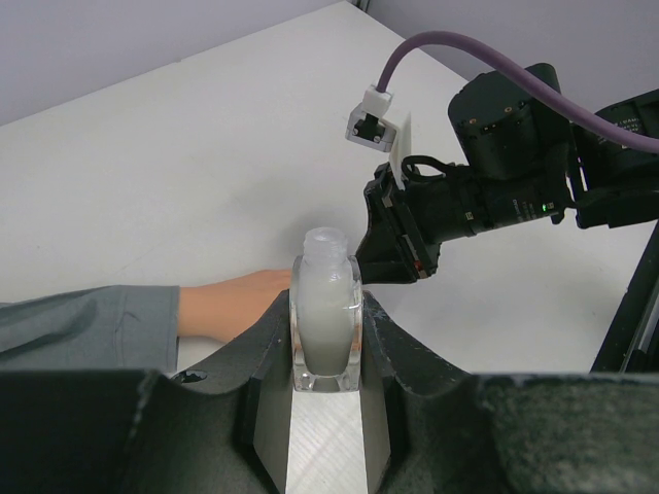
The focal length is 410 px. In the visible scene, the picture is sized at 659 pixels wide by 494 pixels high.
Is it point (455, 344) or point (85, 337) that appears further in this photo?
point (455, 344)

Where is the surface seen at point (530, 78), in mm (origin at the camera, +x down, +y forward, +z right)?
(-87, 198, 99)

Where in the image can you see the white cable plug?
[377,101]

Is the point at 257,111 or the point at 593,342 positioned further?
the point at 257,111

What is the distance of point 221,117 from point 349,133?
1.028 feet

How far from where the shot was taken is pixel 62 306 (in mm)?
332

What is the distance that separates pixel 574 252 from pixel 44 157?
2.270ft

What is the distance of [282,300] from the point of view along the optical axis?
0.447ft

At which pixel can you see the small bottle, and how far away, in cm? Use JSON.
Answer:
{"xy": [326, 314], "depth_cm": 11.6}

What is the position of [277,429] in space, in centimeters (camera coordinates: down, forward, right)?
(4.1, 9.3, -1.3)

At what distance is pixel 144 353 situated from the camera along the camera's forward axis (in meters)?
0.346

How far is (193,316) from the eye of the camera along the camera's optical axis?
0.362 metres

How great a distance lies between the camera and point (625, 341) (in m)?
0.499

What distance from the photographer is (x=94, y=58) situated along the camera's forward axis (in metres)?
0.517

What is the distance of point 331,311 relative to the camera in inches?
4.56

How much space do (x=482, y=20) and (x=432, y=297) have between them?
0.548 metres

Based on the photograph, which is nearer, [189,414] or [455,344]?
[189,414]

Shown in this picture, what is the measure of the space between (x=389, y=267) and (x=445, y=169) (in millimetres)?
104

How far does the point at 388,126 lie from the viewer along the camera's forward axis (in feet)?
1.030
